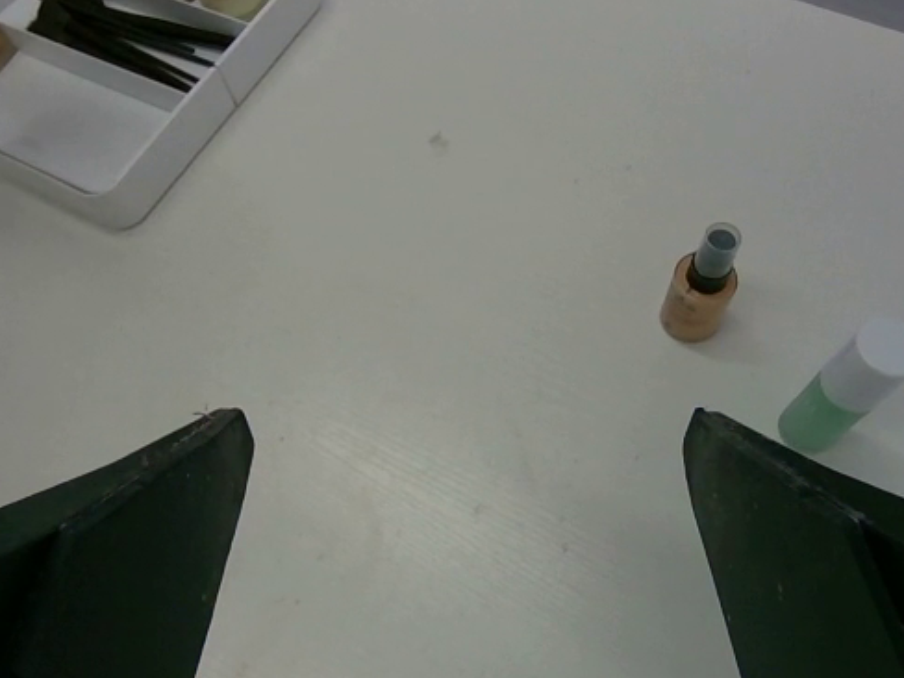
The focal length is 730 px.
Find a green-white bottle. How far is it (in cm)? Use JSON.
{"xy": [882, 354], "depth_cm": 32.2}
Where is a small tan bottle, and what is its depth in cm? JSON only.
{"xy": [701, 289], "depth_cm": 41.1}
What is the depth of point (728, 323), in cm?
46.0
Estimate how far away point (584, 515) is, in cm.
41.3
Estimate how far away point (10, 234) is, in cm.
53.3
